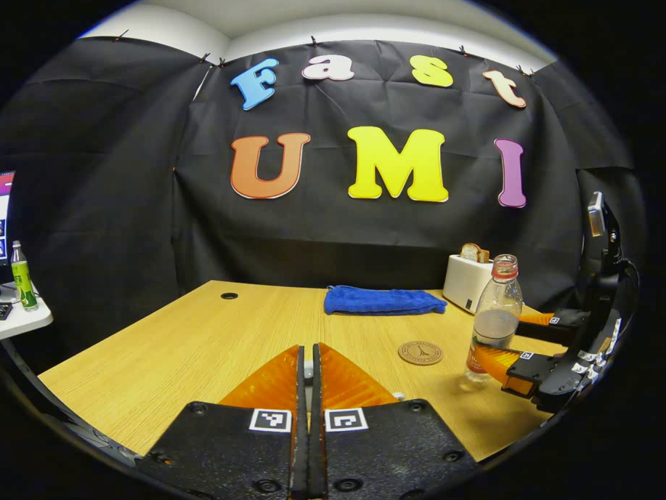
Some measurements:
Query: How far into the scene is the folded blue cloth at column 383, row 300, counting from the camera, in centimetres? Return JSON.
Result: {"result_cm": 58.9}
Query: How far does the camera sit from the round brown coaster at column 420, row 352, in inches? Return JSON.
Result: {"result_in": 14.6}
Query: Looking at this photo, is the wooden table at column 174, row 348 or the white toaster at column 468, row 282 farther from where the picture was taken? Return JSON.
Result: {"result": "white toaster"}
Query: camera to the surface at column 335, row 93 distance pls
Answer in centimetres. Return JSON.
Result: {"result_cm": 70.8}
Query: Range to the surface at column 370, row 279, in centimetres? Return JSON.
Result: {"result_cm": 73.4}
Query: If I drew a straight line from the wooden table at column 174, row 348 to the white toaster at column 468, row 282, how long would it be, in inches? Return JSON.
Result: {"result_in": 27.6}
